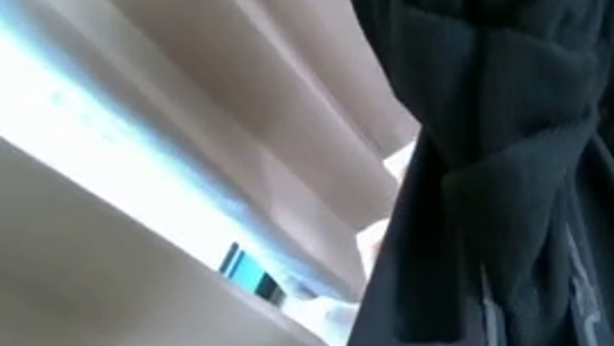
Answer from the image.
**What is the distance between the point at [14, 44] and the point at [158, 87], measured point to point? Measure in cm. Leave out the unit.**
17

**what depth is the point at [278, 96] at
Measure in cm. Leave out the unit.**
107

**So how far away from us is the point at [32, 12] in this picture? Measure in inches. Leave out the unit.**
29

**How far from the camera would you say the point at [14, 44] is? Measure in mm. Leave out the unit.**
742

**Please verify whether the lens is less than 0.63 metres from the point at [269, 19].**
nope

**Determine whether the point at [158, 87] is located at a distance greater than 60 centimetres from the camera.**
yep

